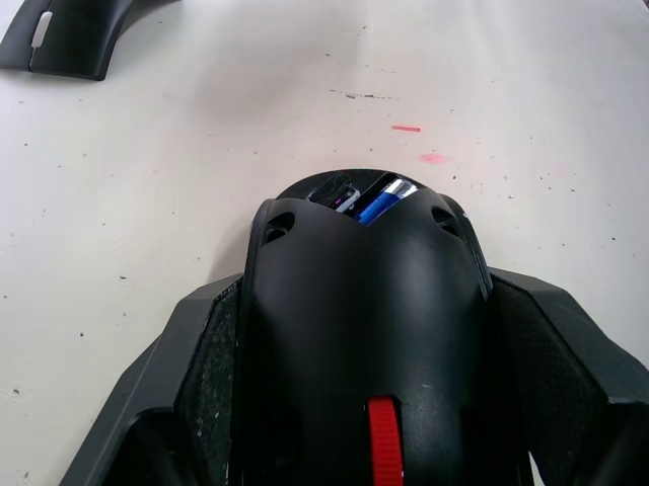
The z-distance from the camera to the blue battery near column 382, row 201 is 102 mm.
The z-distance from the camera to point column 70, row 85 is 182 mm.
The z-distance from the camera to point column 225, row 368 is 75 mm.
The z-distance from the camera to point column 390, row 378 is 73 mm.
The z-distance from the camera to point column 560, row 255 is 120 mm.
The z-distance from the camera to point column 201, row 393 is 63 mm.
